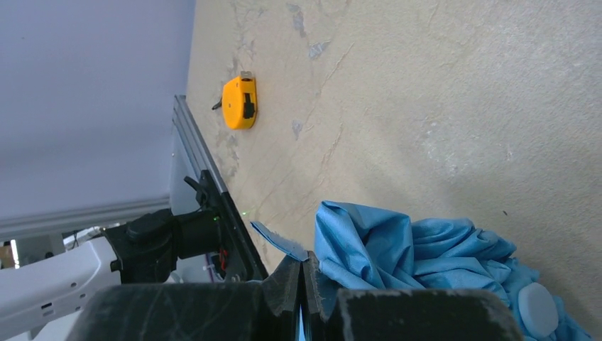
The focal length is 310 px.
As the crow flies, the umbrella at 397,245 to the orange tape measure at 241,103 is 0.260 m.
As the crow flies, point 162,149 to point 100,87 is 0.183 m.
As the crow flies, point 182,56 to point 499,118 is 0.546 m.
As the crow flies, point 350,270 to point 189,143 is 0.521 m.
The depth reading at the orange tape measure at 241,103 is 0.336 m.
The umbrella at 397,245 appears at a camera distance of 0.125 m.
